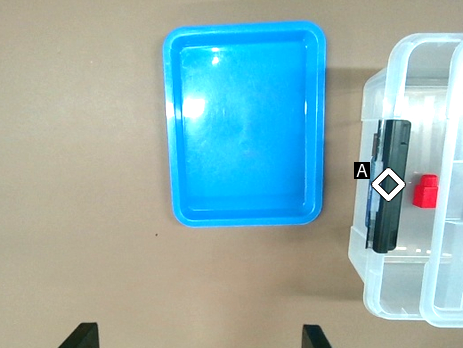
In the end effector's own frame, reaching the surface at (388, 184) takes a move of 23.0 cm right, 7.6 cm up and 29.8 cm forward.
